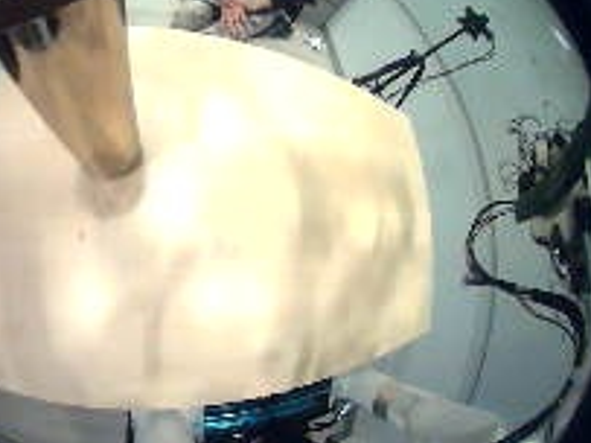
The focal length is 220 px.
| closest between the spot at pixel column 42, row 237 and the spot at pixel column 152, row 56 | spot at pixel column 42, row 237 |
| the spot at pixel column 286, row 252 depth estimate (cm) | 40.4 |
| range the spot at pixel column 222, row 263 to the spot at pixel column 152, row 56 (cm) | 43.3 |
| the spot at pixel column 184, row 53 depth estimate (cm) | 34.5 |
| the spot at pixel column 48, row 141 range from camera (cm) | 18.4 |
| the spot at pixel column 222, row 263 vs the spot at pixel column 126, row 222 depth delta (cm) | 7.9 |
